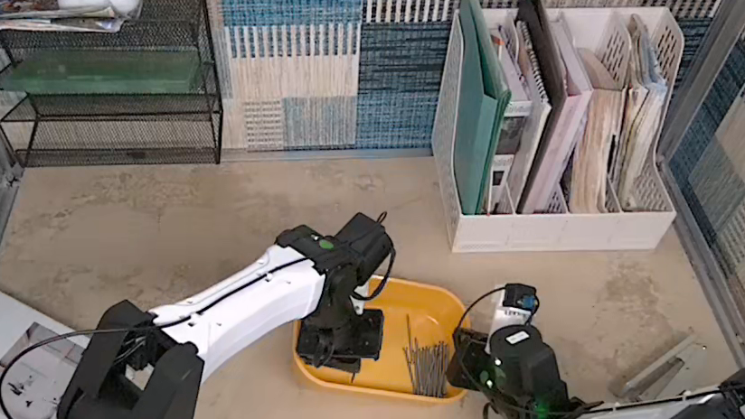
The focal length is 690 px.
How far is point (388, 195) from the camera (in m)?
1.174
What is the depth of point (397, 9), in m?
1.055
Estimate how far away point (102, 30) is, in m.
0.817
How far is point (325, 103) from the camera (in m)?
1.189
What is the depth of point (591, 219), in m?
1.028
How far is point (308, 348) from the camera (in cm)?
82.9
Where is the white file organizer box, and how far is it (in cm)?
(553, 127), 90.2 cm
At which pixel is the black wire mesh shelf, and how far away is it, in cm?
(87, 63), 109.6 cm
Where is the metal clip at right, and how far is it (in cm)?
(683, 364), 94.1 cm
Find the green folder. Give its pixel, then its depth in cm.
(485, 92), 86.8 cm
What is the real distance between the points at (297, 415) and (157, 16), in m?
0.627
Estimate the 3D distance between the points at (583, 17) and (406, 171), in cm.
37.2
